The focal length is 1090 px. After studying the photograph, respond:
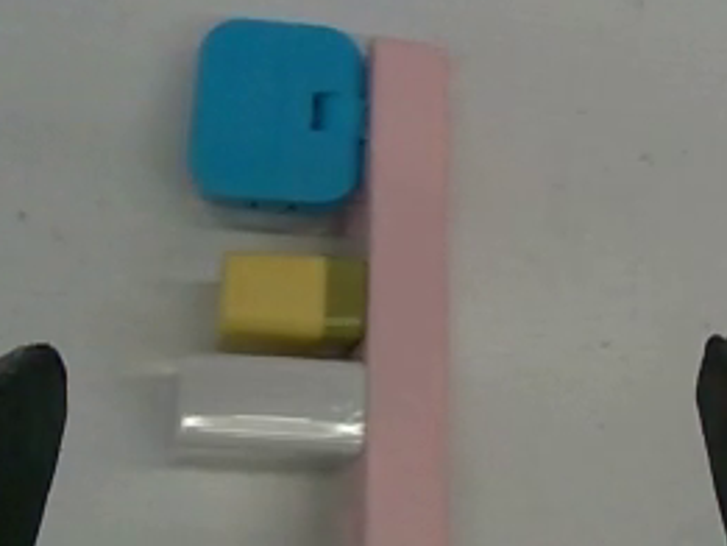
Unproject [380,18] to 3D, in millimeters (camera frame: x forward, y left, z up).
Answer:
(410, -7, 98)

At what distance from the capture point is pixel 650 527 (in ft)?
1.33

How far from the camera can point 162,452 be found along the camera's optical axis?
14.53 inches

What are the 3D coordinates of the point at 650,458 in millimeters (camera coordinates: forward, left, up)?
(409, -108, -69)

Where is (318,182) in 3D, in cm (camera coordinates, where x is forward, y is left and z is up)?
(35.6, 1.4, 3.0)

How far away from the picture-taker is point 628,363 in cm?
41.2

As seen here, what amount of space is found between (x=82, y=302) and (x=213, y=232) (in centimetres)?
4.9

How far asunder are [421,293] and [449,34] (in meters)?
0.12

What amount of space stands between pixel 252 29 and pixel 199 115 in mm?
36

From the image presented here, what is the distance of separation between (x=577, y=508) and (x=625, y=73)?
0.564 feet

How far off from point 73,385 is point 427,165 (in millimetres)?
136

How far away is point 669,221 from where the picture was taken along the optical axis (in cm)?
42.6

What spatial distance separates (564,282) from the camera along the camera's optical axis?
0.41m

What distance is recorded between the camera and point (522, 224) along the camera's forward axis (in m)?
0.41

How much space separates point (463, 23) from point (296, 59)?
86mm

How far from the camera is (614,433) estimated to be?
407 millimetres

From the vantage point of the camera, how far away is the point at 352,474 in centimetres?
34.8

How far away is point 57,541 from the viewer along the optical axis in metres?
0.36
